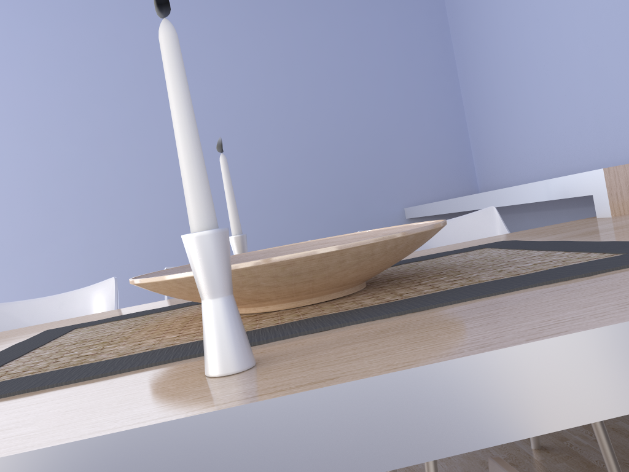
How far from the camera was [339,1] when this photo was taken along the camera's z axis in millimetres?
3116

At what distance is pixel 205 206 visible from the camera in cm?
47

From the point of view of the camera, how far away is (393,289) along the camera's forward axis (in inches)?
30.5

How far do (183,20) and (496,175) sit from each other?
1.92m

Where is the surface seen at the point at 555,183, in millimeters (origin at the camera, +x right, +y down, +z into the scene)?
(689, -150, 1556)

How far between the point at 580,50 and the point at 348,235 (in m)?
1.52

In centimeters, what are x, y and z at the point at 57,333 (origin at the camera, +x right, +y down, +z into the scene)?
(-47, 18, 100)

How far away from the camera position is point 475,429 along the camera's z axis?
386mm

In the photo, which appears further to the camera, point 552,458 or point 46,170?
point 46,170

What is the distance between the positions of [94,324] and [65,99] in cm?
231

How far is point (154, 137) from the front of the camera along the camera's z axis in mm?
3007

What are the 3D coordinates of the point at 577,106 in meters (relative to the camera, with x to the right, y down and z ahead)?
(1.03, -0.51, 2.14)

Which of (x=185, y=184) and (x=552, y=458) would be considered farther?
(x=552, y=458)

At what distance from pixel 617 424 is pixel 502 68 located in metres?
1.68

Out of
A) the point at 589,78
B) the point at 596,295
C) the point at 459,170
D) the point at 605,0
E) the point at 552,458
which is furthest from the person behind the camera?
the point at 459,170

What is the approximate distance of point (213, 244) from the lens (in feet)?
1.51

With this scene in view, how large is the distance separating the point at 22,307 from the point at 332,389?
1.48 m

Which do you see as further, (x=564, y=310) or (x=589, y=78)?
(x=589, y=78)

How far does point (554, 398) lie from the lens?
15.4 inches

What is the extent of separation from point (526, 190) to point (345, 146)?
1.52 metres

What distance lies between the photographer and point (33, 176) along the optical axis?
2939mm

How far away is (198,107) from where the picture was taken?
3.03 meters

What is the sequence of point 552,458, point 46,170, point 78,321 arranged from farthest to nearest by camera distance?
point 46,170 > point 552,458 > point 78,321
